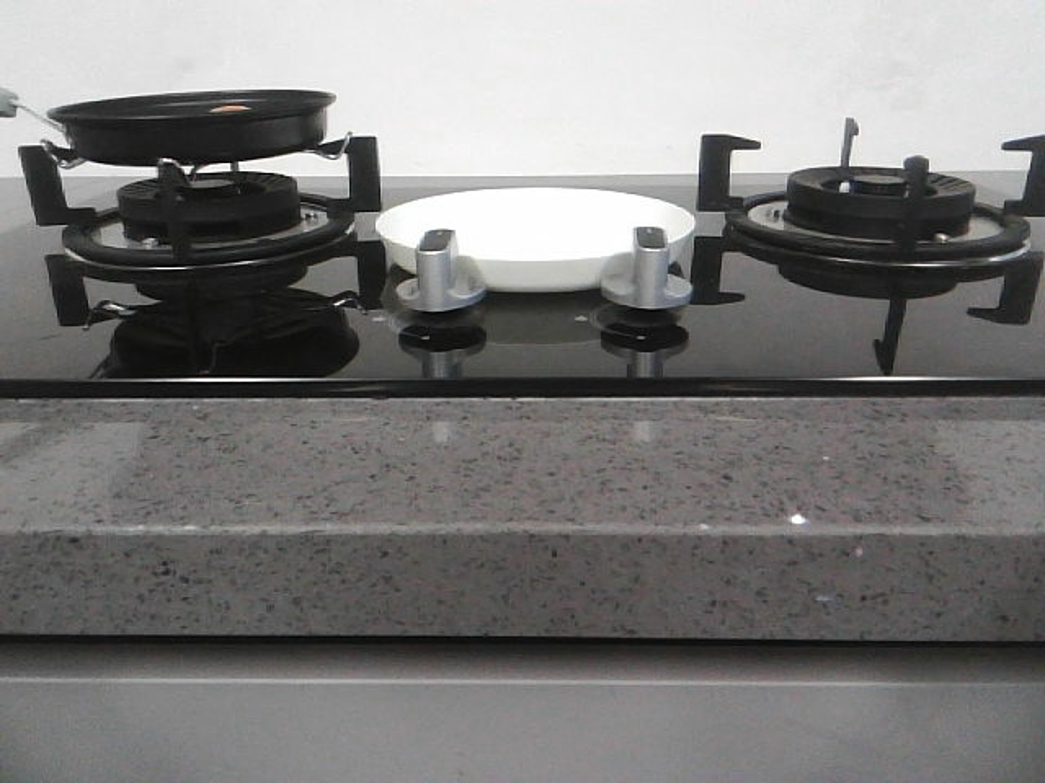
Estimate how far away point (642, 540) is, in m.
0.233
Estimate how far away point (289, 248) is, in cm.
47.4
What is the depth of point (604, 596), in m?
0.240
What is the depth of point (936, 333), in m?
0.839
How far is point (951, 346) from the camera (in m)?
0.841
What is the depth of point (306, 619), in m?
0.246
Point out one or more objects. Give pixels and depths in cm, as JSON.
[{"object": "black frying pan", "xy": [162, 126], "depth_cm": 42.9}, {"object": "white round plate", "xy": [593, 225], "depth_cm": 53.7}, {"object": "black glass cooktop", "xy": [493, 287], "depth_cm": 39.7}]
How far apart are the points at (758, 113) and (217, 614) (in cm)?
69.4
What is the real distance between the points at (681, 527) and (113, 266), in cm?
37.2
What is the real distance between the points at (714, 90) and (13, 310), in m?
0.753
